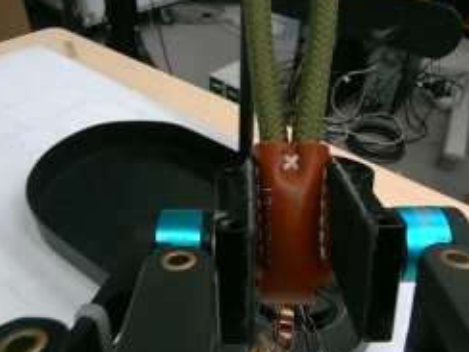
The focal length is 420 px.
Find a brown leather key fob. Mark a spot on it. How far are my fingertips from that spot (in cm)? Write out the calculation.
Where the fingertips would meet: pixel (280, 202), depth ~ 11.2 cm
Brown leather key fob: pixel (293, 227), depth ~ 10.1 cm
Forward = object depth - fingertip depth = 10.1 - 11.2 = -1.1 cm
Right of the fingertips ~ 0.2 cm
Down from the fingertips ~ 0.5 cm
Distance = sqrt(forward**2 + right**2 + down**2) = sqrt((-1.1)**2 + 0.2**2 + 0.5**2) = 1.2 cm
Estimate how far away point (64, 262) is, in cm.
30.2
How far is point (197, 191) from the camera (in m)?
0.37
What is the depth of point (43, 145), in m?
0.41
